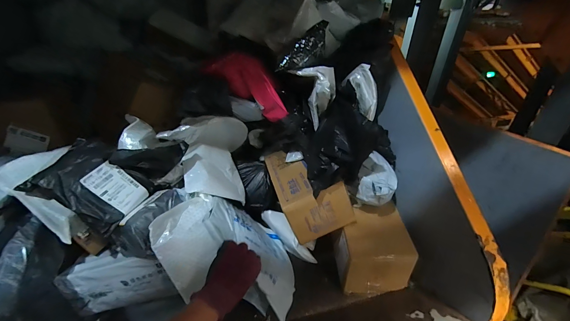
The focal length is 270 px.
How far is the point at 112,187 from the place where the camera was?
0.538 m

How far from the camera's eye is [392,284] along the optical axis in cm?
68.1

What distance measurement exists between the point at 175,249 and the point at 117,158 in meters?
0.218

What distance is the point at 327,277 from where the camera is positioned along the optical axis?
29.67 inches

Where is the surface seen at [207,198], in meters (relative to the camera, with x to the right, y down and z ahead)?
(-0.189, 0.091, 0.657)

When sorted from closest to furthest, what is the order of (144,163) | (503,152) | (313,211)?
(144,163)
(313,211)
(503,152)

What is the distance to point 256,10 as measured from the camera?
0.714 meters

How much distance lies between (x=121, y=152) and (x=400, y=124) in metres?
0.680

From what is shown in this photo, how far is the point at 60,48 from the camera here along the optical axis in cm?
69.6

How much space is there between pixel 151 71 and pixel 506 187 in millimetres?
1436

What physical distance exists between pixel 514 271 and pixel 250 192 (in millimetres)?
1238

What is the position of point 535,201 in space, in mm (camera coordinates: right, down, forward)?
(1010, 164, 1089)

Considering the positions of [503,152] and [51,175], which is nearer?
[51,175]

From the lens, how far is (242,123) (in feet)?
2.542

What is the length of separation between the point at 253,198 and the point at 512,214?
1.152 metres

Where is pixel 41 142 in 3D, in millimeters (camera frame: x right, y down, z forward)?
(-564, -41, 624)

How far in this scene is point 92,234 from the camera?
621 mm

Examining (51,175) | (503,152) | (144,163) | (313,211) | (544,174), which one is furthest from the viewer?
(503,152)

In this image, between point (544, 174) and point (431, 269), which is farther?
point (544, 174)

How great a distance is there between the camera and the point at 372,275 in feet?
2.139

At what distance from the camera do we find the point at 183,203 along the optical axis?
58.9 cm

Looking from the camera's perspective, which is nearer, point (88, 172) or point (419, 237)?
point (88, 172)
